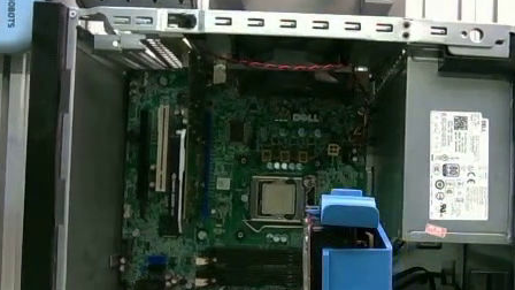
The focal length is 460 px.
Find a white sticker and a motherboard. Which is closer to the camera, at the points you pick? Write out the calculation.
White sticker: pixel (459, 132), depth ≈ 32.5 cm
Motherboard: pixel (239, 150), depth ≈ 46.1 cm
Compare the depths: 32.5 < 46.1
Answer: white sticker
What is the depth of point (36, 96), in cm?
30.1
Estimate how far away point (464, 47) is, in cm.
31.4
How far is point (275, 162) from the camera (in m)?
0.460
